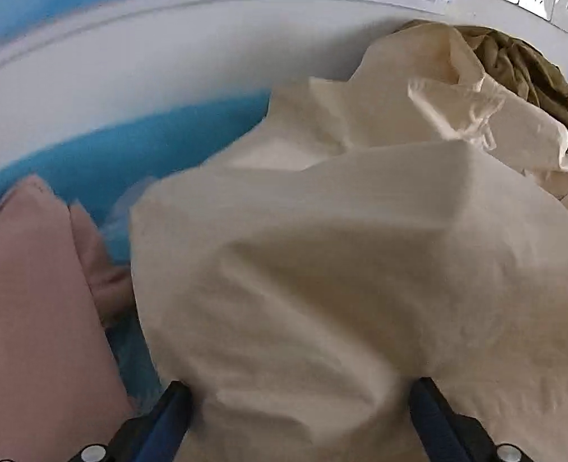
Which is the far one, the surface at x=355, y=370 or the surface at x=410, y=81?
the surface at x=410, y=81
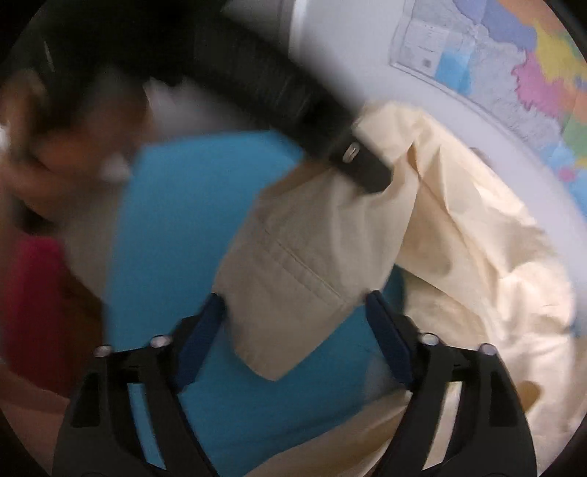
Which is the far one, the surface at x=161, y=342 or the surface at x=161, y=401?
the surface at x=161, y=342
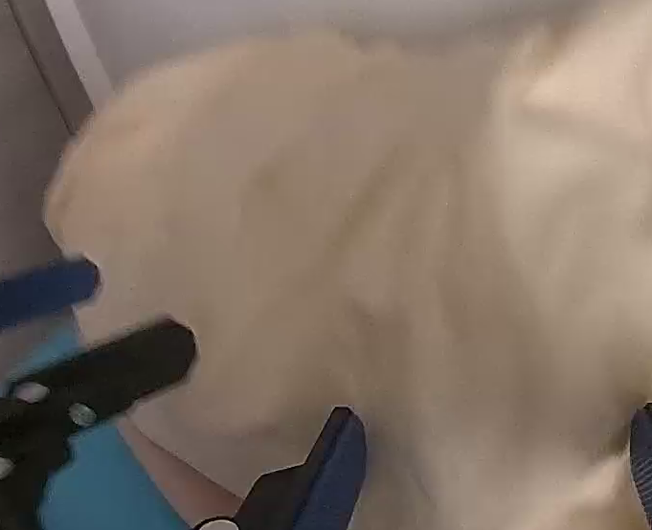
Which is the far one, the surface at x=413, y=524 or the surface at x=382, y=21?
the surface at x=382, y=21
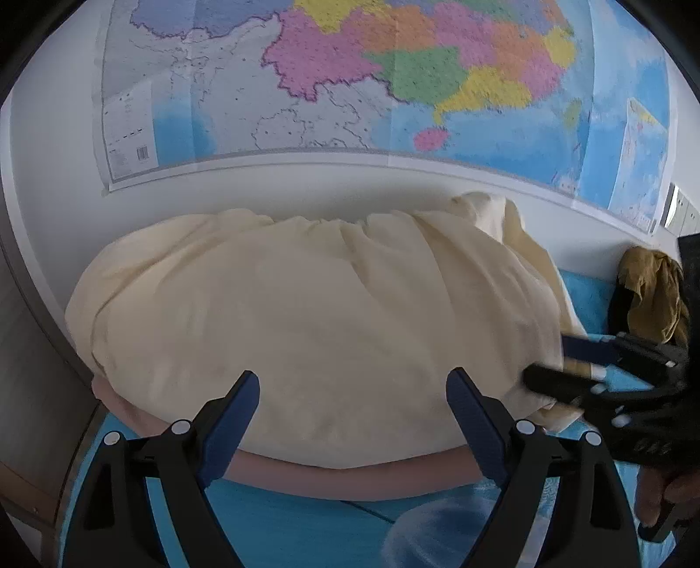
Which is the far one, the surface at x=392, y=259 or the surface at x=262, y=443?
the surface at x=392, y=259
